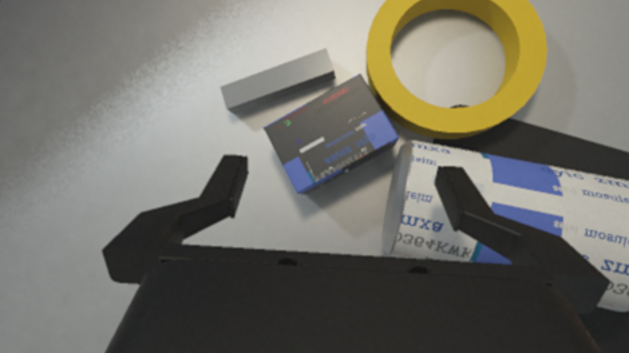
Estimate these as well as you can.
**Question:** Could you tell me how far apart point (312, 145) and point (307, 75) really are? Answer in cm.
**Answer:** 5 cm

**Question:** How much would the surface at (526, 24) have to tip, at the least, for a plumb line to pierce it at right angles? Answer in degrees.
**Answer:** 0 deg

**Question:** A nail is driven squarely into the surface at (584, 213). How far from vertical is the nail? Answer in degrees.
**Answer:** 16 deg

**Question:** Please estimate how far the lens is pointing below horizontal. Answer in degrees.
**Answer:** 82 deg

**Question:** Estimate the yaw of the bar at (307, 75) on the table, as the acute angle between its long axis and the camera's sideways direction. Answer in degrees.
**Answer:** 18 deg

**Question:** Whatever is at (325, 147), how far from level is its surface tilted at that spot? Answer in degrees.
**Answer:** 0 deg

